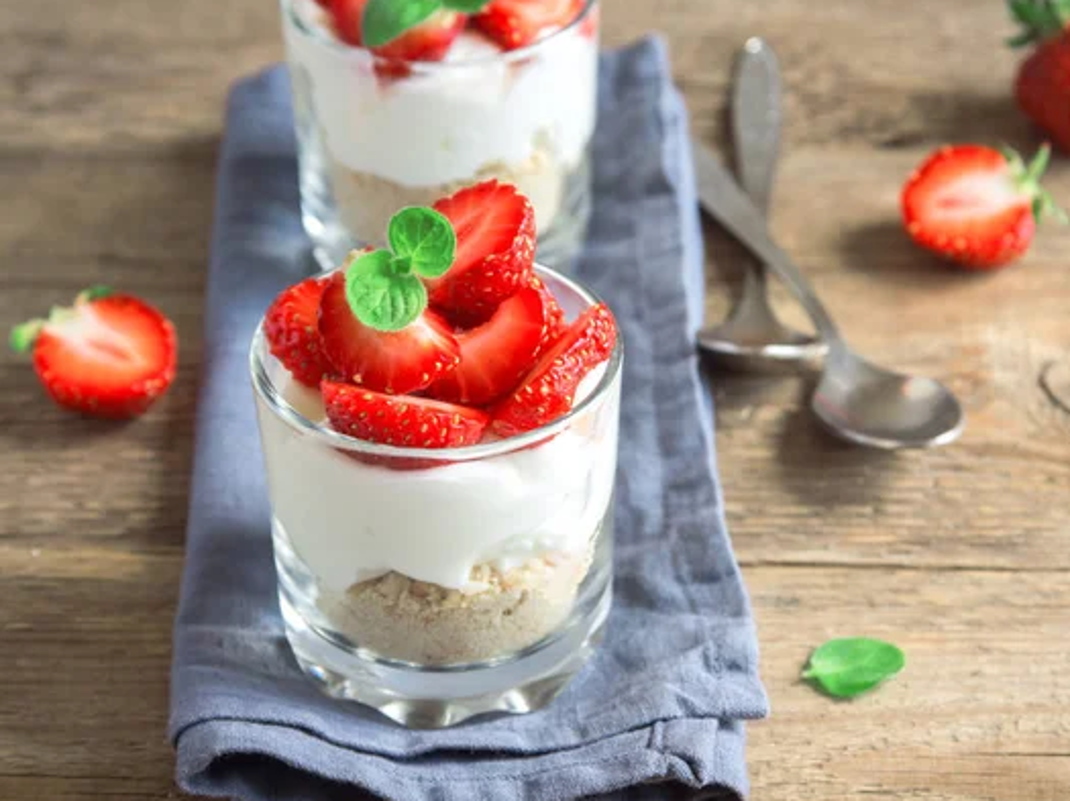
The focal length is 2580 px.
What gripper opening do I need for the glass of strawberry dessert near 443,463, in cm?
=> 6.9cm
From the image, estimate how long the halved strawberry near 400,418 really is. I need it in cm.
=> 3.1cm
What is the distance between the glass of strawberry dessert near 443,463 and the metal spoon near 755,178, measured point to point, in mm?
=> 235mm
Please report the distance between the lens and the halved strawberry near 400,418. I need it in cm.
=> 49.2cm
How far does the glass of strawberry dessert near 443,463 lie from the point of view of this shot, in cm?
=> 49.4cm
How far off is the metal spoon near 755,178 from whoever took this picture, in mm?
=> 706mm
